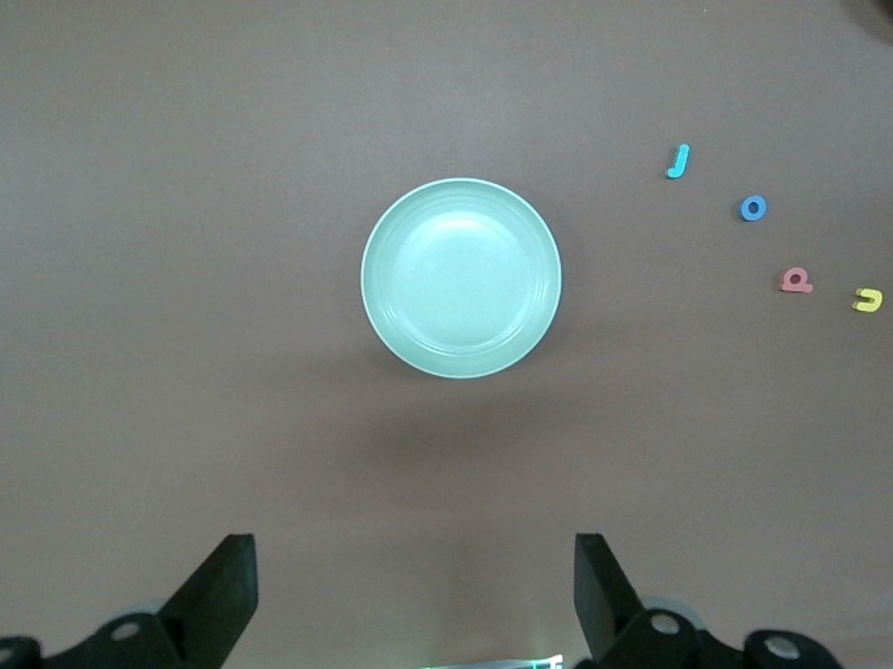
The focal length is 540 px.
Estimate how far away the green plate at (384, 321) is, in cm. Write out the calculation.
Actual size: about 19.7 cm
Edges: (360, 278), (561, 278)
Apparent size = 561 - 360 = 201 px
Distance from the camera = focal length * actual size / apparent size = 540 * 19.7 / 201 = 52.9 cm
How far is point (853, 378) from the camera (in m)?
0.58
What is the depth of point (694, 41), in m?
0.51
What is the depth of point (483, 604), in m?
0.64
